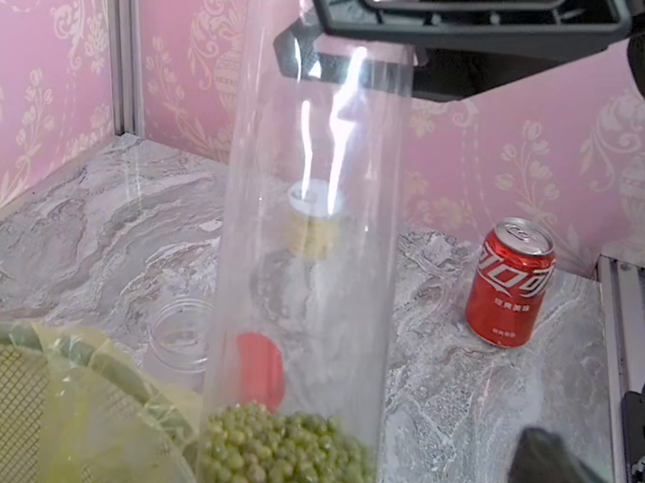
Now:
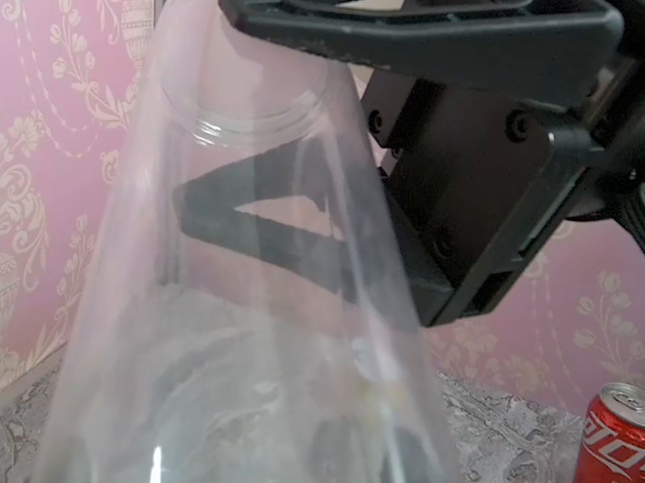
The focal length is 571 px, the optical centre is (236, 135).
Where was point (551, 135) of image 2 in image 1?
moved
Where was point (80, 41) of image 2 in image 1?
out of view
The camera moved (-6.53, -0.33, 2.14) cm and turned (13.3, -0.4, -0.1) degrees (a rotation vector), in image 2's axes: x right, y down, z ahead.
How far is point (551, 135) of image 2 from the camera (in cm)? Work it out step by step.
Match in image 1: it moved, so can't triangulate
Depth by eye ≈ 13.4 cm
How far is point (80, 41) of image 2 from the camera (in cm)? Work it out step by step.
Match in image 1: out of view, so can't triangulate
Depth by eye ≈ 72.5 cm
